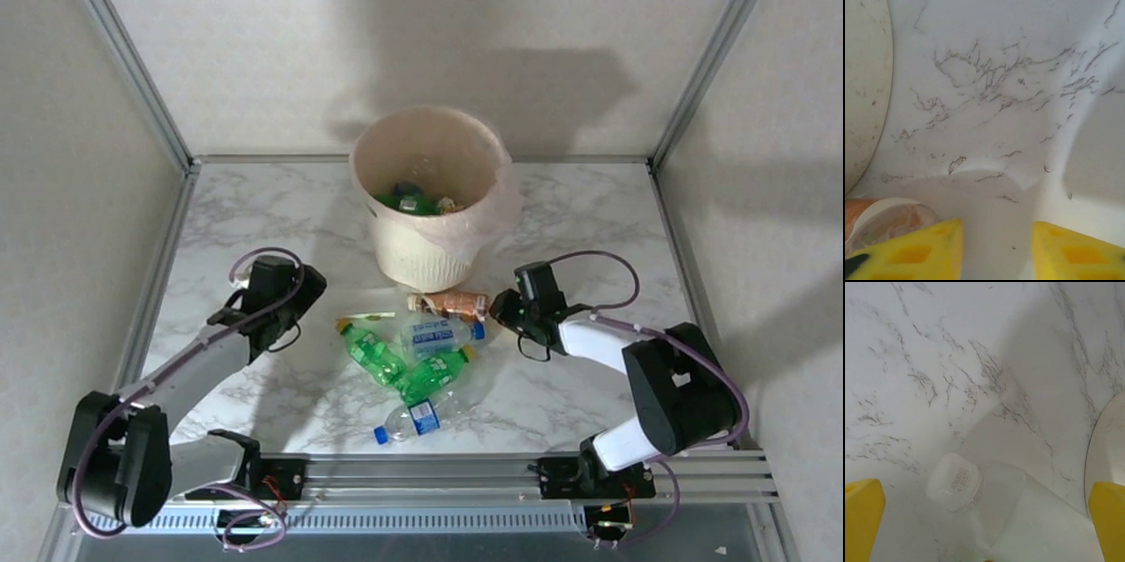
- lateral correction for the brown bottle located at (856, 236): 56 mm to the left.
